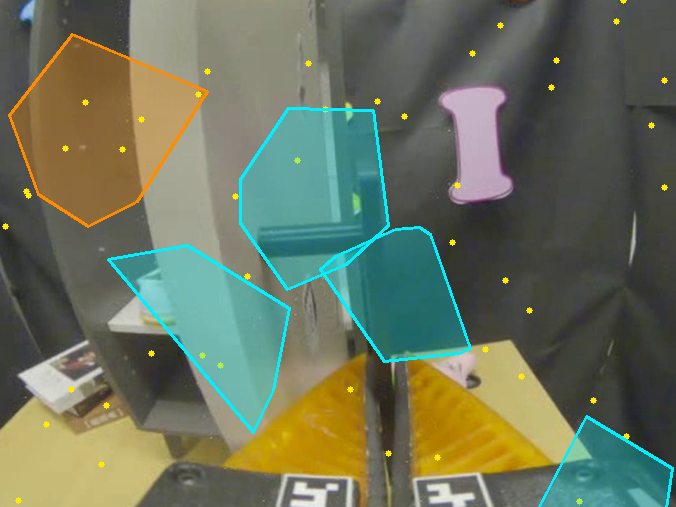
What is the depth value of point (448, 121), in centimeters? approx. 26.6 cm
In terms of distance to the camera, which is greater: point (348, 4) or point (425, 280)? point (425, 280)
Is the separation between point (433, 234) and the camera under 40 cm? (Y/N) Y
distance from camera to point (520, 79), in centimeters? approx. 24.8 cm
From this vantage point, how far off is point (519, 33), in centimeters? approx. 23.5 cm
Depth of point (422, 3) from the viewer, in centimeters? approx. 23.3 cm
